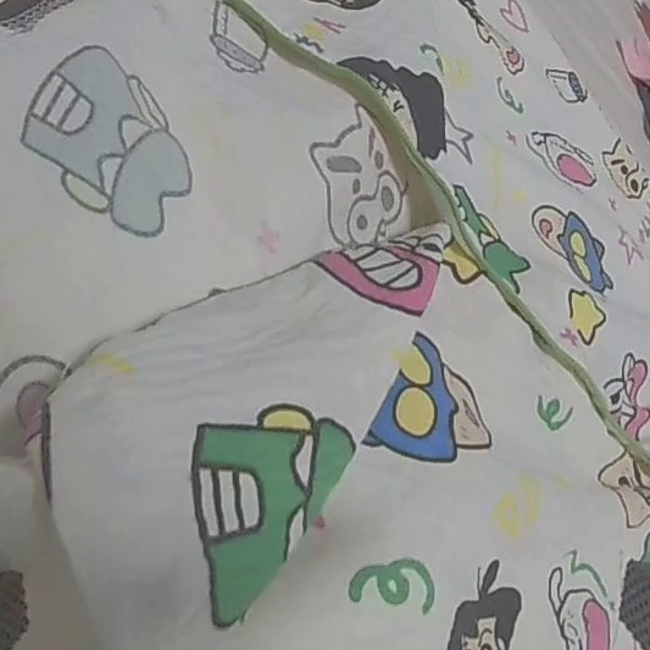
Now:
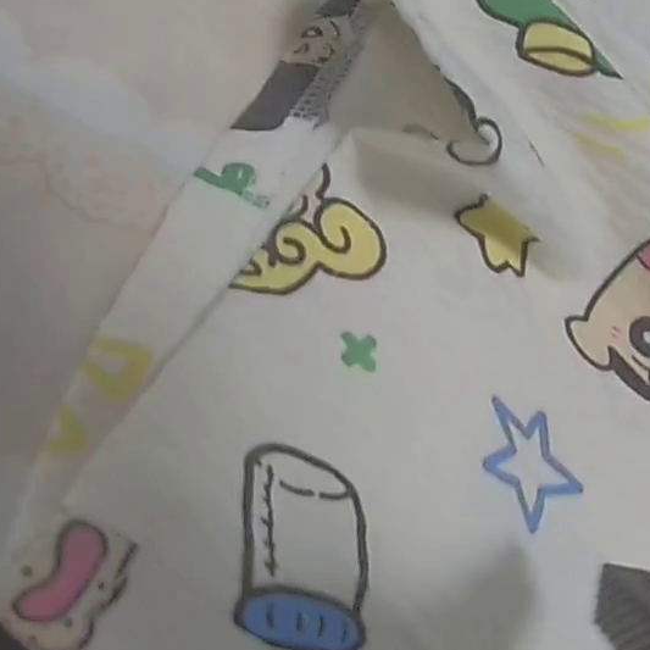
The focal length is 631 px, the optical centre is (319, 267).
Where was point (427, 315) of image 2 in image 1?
[40, 199]
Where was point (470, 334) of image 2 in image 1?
[78, 227]
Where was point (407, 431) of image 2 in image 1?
out of view
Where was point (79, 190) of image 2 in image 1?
out of view
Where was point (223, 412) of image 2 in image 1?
out of view
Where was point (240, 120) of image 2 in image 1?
out of view
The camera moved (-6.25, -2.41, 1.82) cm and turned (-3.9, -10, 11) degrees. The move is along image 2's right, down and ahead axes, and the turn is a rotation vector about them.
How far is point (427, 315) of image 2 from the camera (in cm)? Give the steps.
Same point in image 1: (40, 199)
Lens distortion: too large to triangulate
Estimated depth ≈ 12.4 cm
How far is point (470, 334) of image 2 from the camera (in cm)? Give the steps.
Same point in image 1: (78, 227)
Lens distortion: too large to triangulate
Estimated depth ≈ 12.6 cm
